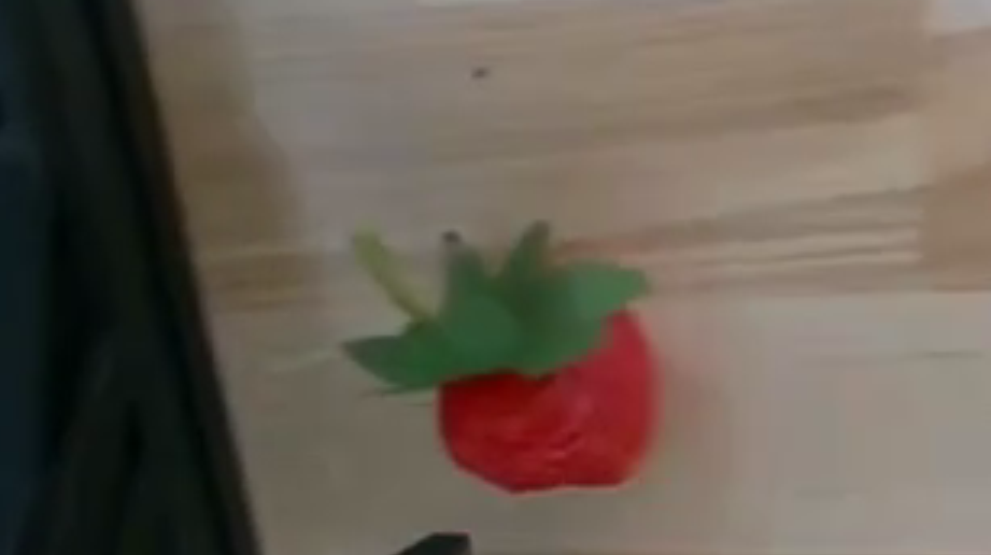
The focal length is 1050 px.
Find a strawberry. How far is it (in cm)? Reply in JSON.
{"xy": [534, 356], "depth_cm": 14.8}
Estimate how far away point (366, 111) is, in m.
0.155
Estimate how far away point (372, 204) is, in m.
0.161
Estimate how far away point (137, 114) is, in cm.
15.5
